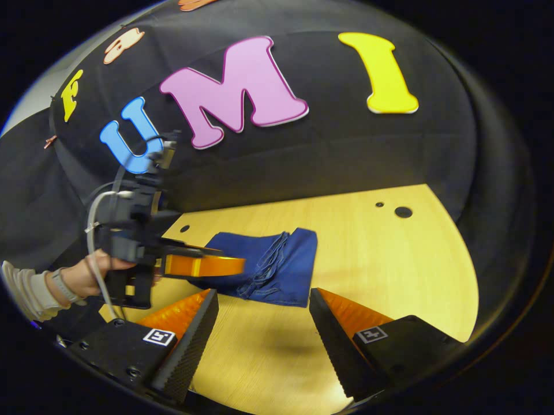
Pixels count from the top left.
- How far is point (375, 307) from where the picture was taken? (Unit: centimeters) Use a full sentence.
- From where the picture was taken, point (375, 307) is about 27.0 centimeters away.
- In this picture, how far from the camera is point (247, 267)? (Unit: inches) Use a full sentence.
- The depth of point (247, 267) is 16.9 inches.
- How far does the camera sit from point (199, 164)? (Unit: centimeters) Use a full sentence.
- The camera is separated from point (199, 164) by 57.9 centimeters.
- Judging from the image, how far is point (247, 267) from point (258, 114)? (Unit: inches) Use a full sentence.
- The segment joining point (247, 267) and point (258, 114) has a length of 17.8 inches.
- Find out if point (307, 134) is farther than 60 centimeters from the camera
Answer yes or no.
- no
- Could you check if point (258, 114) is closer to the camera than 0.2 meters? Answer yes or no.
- no
